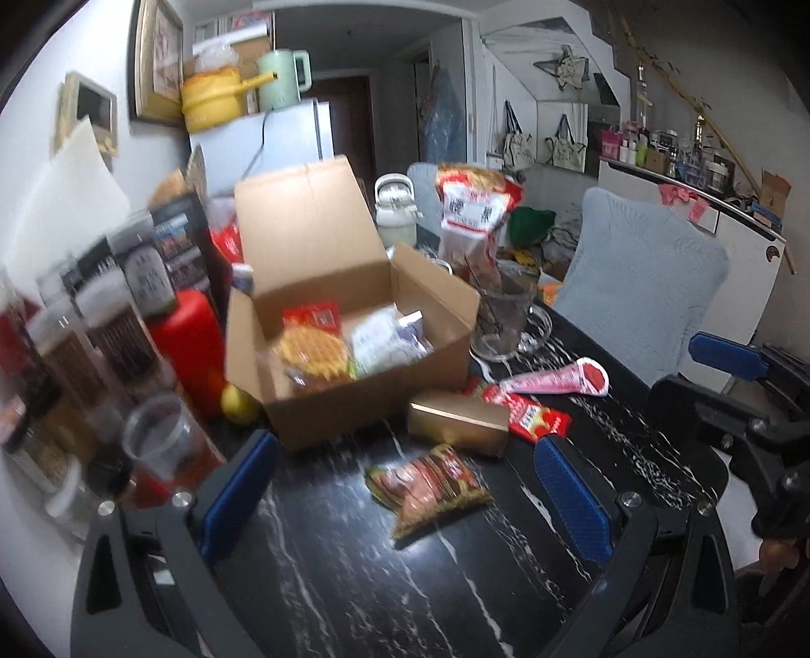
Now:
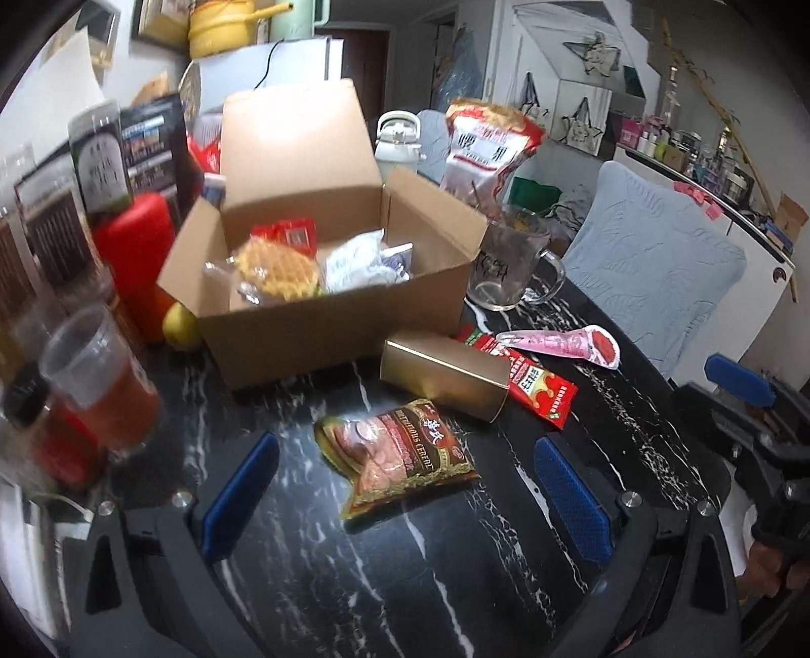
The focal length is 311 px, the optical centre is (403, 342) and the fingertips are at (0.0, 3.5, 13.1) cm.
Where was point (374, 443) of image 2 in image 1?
[410, 482]
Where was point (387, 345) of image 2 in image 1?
[411, 407]
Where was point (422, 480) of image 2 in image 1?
[449, 505]
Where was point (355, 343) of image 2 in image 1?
[385, 406]
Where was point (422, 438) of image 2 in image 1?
[446, 474]
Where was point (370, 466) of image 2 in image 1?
[409, 499]
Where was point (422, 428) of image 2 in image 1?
[445, 467]
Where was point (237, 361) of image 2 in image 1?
[293, 430]
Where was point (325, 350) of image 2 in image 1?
[362, 413]
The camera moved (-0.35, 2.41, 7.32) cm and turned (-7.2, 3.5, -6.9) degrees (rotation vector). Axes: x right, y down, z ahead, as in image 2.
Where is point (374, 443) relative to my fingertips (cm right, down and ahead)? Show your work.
Same point in image 1: (410, 482)
Lens distortion: small
Corrected for the turn = (410, 482) rotated by (7.2, -3.5, 6.9) degrees = (377, 436)
Parallax in y = 436 - 443 = -7 px, too small to triangulate
Depth ≈ 19.4 cm
Right of the camera ≈ -1.9 cm
Down from the camera ≈ 6.6 cm
From the fingertips = (right, down, depth) - fingertips = (-1.9, 6.6, 19.4) - (0.0, 3.5, 13.1) = (-1.9, 3.1, 6.3) cm
Between the fingers? no
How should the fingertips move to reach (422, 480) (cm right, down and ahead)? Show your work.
Same point in image 1: (449, 505)
Lens distortion: too large to triangulate
Depth ≈ 18.4 cm
Right of the camera ≈ 1.2 cm
Down from the camera ≈ 8.8 cm
From the fingertips = (right, down, depth) - fingertips = (1.2, 8.8, 18.4) - (0.0, 3.5, 13.1) = (1.2, 5.3, 5.3) cm
Between the fingers? no
